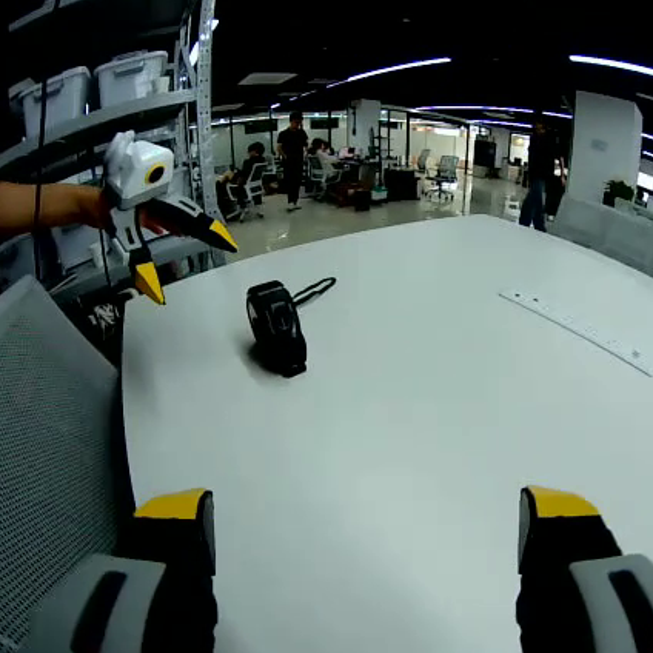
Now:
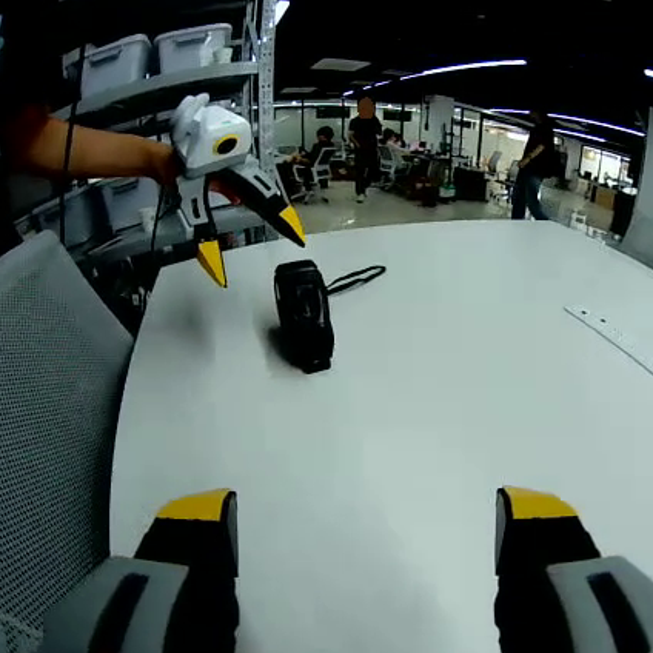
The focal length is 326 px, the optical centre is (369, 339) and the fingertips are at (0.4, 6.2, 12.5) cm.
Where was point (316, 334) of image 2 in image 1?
[290, 345]
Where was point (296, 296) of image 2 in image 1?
[271, 313]
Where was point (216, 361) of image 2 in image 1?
[201, 380]
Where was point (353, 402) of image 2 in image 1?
[329, 405]
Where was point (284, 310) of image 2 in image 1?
[260, 326]
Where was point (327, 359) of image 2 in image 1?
[303, 366]
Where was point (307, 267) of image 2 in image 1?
[276, 287]
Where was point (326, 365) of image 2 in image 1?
[302, 370]
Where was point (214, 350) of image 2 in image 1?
[198, 371]
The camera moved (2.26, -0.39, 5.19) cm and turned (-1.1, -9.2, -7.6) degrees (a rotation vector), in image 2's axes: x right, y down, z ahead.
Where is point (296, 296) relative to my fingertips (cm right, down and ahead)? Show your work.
In image 1: (271, 313)
Lens distortion: small
Corrected for the turn = (271, 313) rotated by (1.1, 9.2, 7.6) degrees = (330, 299)
Parallax in x = 330 - 296 = 34 px
Pixels from centre = 330 - 369 = -39 px
Depth = (focal length * move right - pixels from centre * move ahead) / parallax = (326 * 2.26 - (-39) * 5.19) / 34 = (736.76 - (-202.41)) / 34 = 939.17 / 34 = 27.6 cm
Right of the camera = (x - centre x) * depth / focal length = (296 - 369) * 27.6 / 326 = -6.2 cm
Down from the camera = (y - centre y) * depth / focal length = (296 - 339) * 27.6 / 326 = -3.6 cm
From the fingertips = (right, down, depth) - fingertips = (-6.2, -3.6, 27.6) - (0.4, 6.2, 12.5) = (-6.6, -9.8, 15.1) cm
If I closed now, would that point be between the fingertips? no
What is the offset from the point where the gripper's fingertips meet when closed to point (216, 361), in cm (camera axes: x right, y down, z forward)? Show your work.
In image 1: (201, 380)
Lens distortion: too large to triangulate
Depth by eye ≈ 31.3 cm
Right of the camera ≈ -15.9 cm
Down from the camera ≈ 2.2 cm
From the fingertips = (right, down, depth) - fingertips = (-15.9, 2.2, 31.3) - (0.4, 6.2, 12.5) = (-16.3, -4.0, 18.8) cm
If I closed now, would that point be between the fingertips? no
